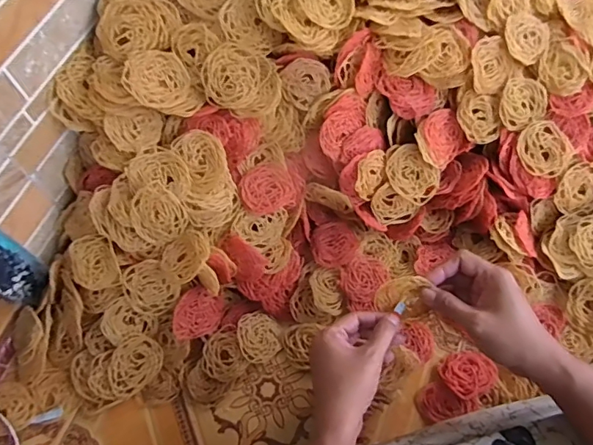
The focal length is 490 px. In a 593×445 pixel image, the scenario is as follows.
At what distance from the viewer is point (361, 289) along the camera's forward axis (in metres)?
0.595

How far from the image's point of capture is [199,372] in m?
0.570

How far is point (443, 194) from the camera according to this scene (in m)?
0.592

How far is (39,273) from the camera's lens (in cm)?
64.2

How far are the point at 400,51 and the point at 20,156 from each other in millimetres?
417

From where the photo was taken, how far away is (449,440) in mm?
430

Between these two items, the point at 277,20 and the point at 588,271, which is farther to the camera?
the point at 588,271

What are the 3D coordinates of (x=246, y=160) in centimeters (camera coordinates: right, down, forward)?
(-5.5, -6.9, 57.6)

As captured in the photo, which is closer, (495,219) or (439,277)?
(439,277)

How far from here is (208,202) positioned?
0.551 metres

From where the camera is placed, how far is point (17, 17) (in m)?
0.495

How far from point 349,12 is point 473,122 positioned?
0.619ft

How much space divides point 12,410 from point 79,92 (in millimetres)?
366

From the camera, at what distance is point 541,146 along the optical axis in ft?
1.853

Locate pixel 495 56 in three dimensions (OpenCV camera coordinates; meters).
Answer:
(0.226, -0.186, 0.561)

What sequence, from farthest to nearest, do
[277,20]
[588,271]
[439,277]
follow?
[588,271] → [277,20] → [439,277]

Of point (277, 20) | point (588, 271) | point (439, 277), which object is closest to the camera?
point (439, 277)

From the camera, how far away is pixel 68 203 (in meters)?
0.614

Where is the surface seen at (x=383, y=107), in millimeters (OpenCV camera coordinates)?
(103, -133, 584)

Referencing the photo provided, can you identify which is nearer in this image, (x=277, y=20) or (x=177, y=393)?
(x=277, y=20)

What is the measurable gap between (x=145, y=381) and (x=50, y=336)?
12.7 centimetres

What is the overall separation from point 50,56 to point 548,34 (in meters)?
0.550

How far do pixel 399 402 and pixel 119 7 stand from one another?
0.525 m
